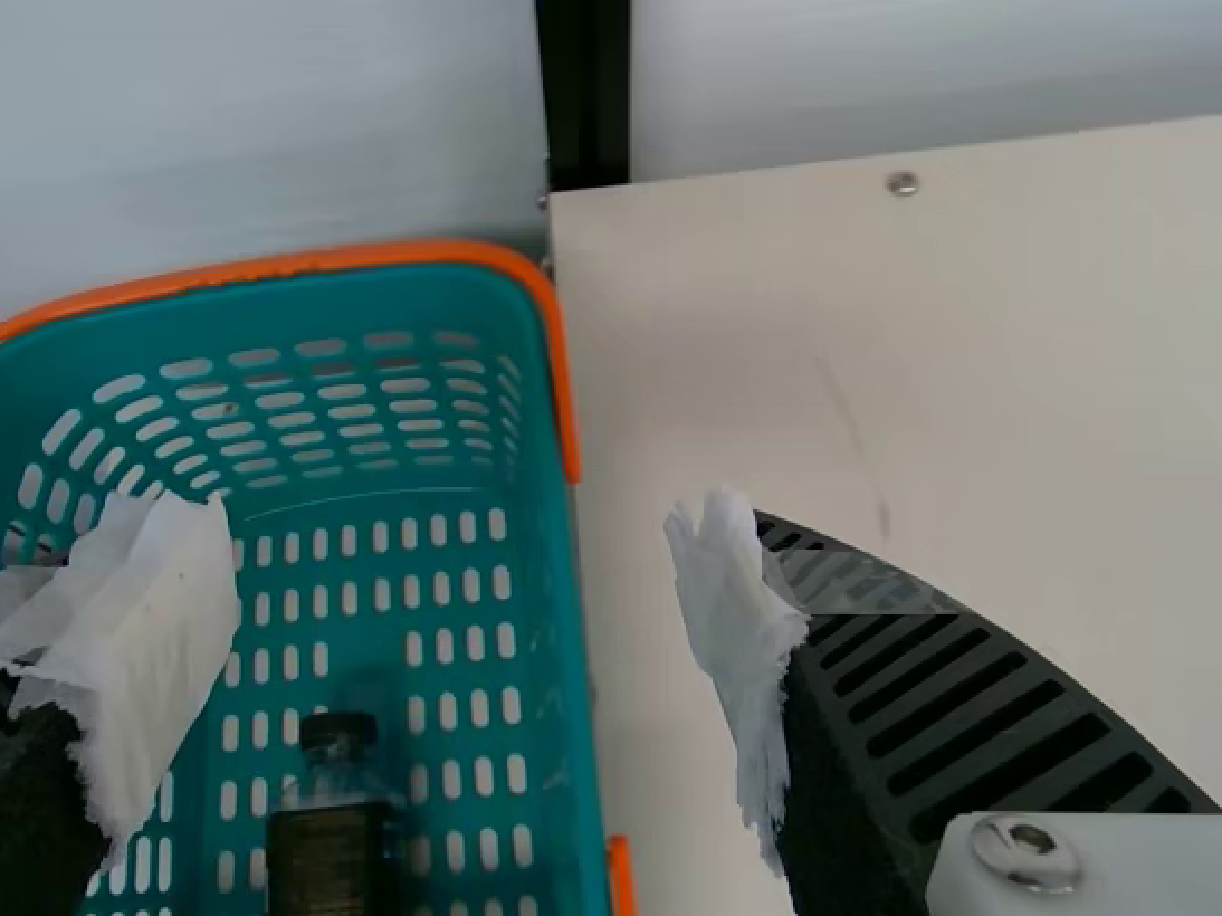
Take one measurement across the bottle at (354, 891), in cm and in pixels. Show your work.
True span ≈ 6.2 cm
Endpoints: (269, 893), (401, 891)
Apparent span = √((401 − 269)² + (893 − 891)²) = 132 px
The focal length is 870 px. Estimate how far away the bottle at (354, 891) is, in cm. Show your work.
Distance from the camera = focal length × true span ÷ apparent span = 870 × 6.2 ÷ 132 = 40.9 cm
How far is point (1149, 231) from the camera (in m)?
0.398
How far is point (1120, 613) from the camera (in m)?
0.343
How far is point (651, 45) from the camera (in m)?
0.426
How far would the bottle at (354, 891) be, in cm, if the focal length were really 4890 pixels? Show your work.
Distance from the camera = focal length × true span ÷ apparent span = 4890 × 6.2 ÷ 132 = 229.7 cm
